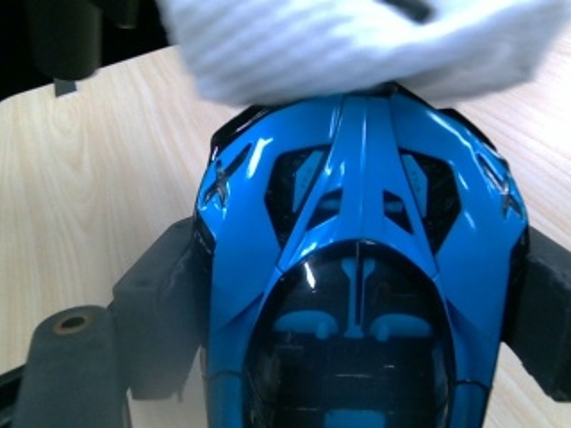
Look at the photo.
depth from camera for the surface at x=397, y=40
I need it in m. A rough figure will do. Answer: About 0.08 metres from the camera.
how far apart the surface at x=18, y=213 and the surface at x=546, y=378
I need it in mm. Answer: I'd say 330 millimetres.
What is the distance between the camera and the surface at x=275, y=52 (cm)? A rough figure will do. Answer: I'd say 8 centimetres.
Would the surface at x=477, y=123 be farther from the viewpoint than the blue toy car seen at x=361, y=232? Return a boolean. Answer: true
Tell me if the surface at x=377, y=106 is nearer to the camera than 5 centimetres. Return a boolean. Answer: false
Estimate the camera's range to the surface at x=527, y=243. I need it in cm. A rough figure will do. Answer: 7 centimetres.
